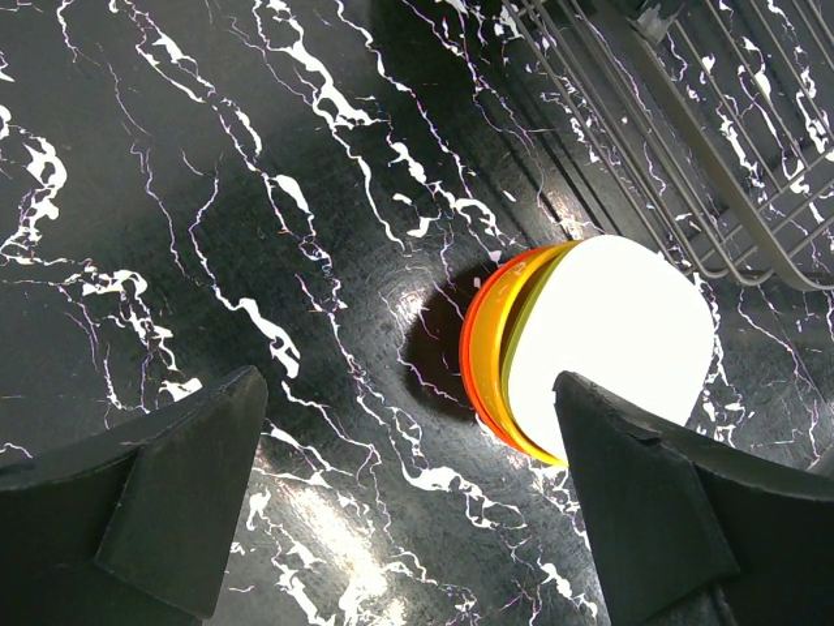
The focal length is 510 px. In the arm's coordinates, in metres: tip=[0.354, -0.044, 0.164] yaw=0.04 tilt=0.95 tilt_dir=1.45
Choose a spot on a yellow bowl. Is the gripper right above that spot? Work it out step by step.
Yellow bowl: at (497, 307)
Where the gripper would land: (357, 367)
Error right in the image ≈ 0.055 m
Error up in the image ≈ 0.031 m
Image right, in the arm's axes = (cos(yaw), sin(yaw)) = (cos(0.04), sin(0.04)) = (0.999, 0.040)
Image up, in the arm's axes = (-sin(yaw), cos(yaw)) = (-0.040, 0.999)
Move = error right × image right + error up × image up = 0.055 × (0.999, 0.040) + 0.031 × (-0.040, 0.999) = (0.054, 0.033) m
Target = tip + move = (0.354, -0.044) + (0.054, 0.033) = (0.408, -0.011) m
Length of the move = √(0.054² + 0.033²) = 0.063 m
Lined up (within 0.02 m)? 0.063 ≥ 0.02, so no
